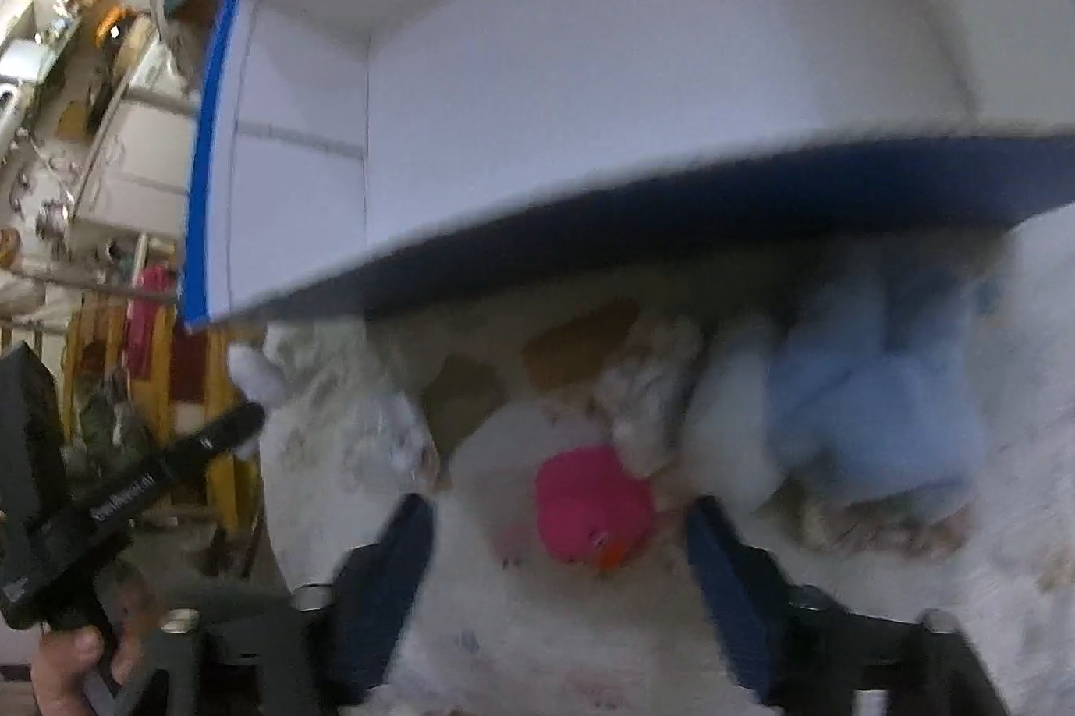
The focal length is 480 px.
**How wide do my fingers need to spread to hold the pink soft toy? Use m. Answer in JSON.**
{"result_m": 0.040}

**How far is the pink soft toy from me, looking through this camera? Use m. Answer in JSON.**
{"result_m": 0.154}

